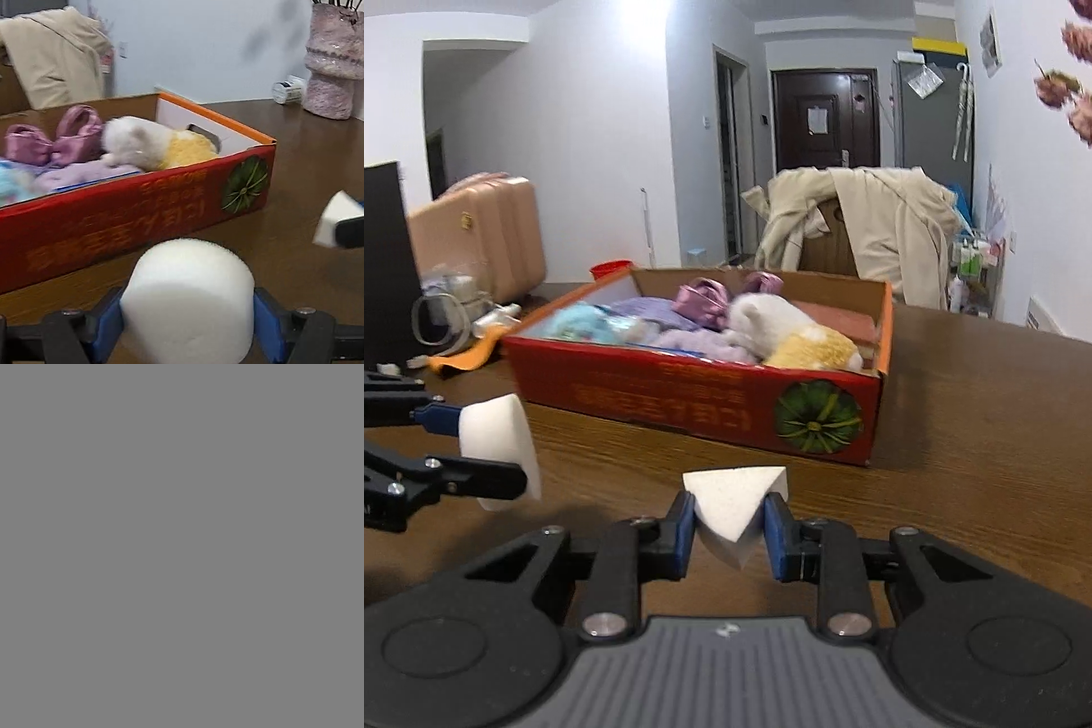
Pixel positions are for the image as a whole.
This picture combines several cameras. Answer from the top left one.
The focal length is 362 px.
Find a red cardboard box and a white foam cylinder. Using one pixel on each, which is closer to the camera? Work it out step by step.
Red cardboard box: pixel (96, 223), depth ≈ 25.7 cm
White foam cylinder: pixel (190, 313), depth ≈ 12.5 cm
Comparison: 12.5 < 25.7
Answer: white foam cylinder
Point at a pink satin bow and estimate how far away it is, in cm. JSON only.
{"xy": [75, 147], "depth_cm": 37.7}
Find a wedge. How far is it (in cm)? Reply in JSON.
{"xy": [334, 216], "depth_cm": 22.0}
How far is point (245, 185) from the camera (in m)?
0.333
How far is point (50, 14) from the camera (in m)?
0.932
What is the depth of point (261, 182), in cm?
34.8
